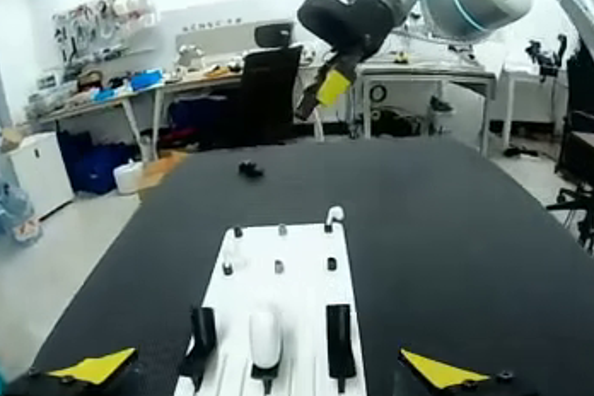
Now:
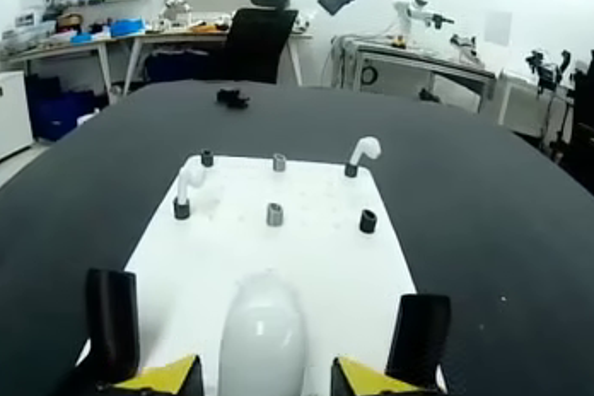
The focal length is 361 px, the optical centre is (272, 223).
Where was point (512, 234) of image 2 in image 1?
[442, 256]
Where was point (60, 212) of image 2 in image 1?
[151, 277]
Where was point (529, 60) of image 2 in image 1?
[529, 50]
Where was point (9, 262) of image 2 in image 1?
[128, 310]
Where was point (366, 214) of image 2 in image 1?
[330, 260]
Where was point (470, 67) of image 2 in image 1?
[470, 71]
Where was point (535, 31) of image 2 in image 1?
[529, 20]
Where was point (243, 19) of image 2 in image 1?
[251, 69]
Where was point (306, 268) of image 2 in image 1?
[295, 296]
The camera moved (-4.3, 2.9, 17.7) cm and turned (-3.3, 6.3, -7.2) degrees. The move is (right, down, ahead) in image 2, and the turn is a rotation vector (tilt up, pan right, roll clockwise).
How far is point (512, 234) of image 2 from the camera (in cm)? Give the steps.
In image 1: (442, 256)
Lens distortion: too large to triangulate
Estimated depth ~ 25.3 cm
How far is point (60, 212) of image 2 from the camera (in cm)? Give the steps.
In image 1: (151, 277)
Lens distortion: too large to triangulate
Estimated depth ~ 24.3 cm
